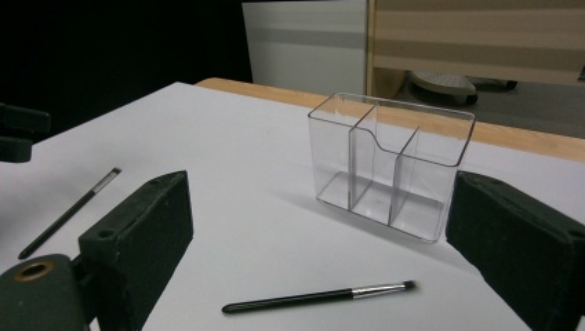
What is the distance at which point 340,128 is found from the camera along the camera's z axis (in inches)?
9.94

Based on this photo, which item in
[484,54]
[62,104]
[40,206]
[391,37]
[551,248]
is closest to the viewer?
[551,248]

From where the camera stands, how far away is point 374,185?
0.264 metres

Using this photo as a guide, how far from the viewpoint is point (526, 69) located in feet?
3.878

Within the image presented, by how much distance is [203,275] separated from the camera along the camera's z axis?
0.262m

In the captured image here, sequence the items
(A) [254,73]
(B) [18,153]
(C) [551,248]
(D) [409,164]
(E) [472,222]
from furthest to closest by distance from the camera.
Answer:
(A) [254,73] → (B) [18,153] → (D) [409,164] → (E) [472,222] → (C) [551,248]

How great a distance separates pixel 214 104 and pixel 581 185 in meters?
0.536

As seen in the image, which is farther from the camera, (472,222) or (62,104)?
(62,104)

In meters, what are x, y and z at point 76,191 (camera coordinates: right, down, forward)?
(-0.279, 0.034, 0.387)

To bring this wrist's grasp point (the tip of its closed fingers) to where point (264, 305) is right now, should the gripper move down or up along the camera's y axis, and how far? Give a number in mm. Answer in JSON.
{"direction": "down", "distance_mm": 101}

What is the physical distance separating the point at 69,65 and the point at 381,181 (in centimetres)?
127.3

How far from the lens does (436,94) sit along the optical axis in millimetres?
1888

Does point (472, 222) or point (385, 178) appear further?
point (385, 178)

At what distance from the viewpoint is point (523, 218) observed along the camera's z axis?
0.226ft

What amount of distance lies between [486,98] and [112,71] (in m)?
1.974

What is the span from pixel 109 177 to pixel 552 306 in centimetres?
45.6

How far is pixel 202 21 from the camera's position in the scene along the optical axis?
1525mm

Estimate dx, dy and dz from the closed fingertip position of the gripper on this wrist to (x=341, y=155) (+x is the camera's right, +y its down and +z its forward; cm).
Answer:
(3.6, -1.6, 15.7)

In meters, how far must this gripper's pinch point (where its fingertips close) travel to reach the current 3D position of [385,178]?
0.156

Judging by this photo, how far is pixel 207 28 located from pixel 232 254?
1.534m

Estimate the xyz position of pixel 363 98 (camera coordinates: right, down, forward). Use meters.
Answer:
(0.069, -0.064, 0.289)

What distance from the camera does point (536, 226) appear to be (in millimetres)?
66

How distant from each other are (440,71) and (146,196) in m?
1.533

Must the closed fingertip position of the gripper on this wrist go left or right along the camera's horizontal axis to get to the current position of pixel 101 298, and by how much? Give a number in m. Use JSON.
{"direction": "left", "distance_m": 0.048}

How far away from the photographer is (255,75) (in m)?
1.917

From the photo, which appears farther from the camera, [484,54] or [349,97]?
[484,54]

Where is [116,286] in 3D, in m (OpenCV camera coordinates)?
(-0.036, 0.025, 0.061)
